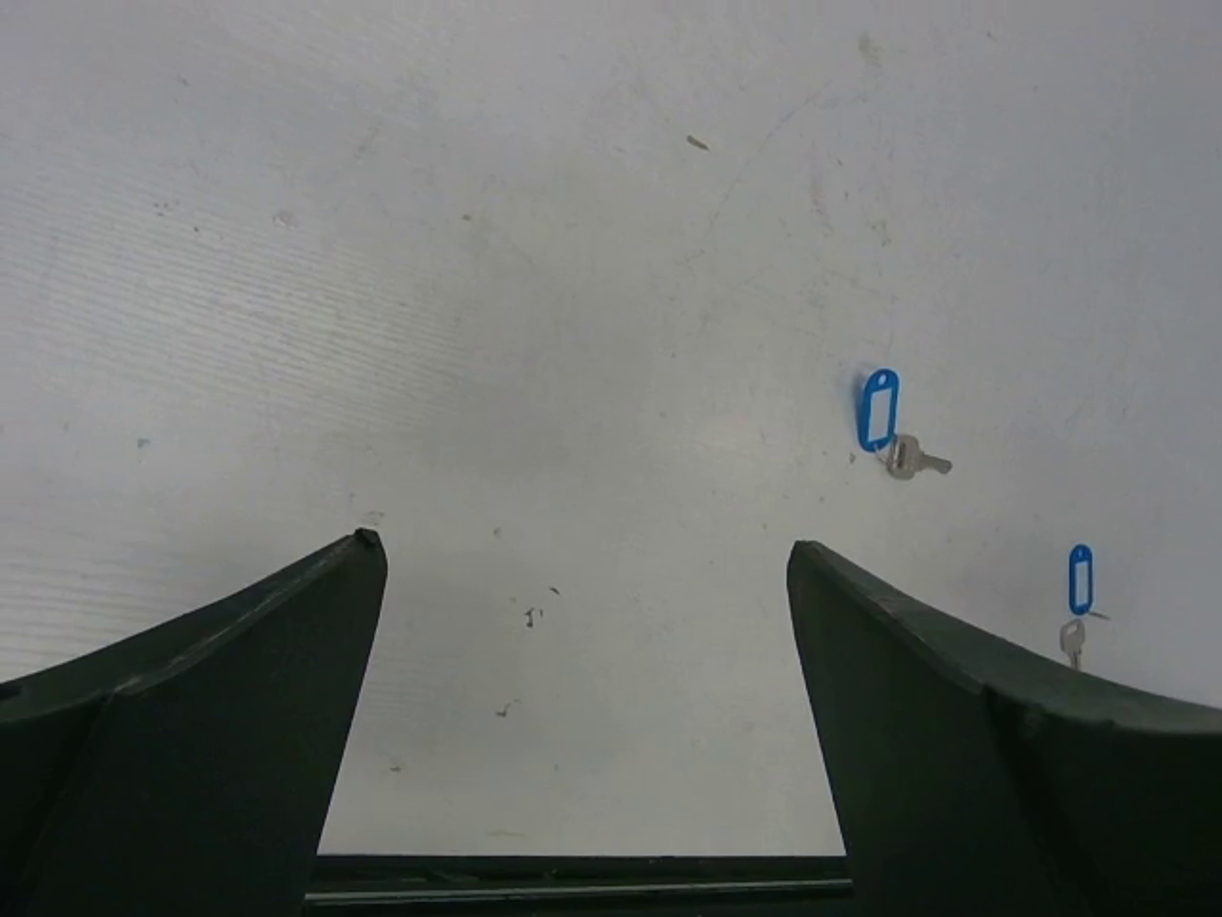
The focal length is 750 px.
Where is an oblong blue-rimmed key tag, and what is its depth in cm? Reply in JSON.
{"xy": [881, 396], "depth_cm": 41.7}
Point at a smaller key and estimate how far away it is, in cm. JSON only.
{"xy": [1075, 629], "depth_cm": 51.2}
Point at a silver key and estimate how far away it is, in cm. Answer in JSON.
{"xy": [905, 459], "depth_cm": 43.2}
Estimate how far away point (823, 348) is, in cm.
40.3
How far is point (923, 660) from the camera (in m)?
0.086
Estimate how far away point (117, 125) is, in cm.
26.1
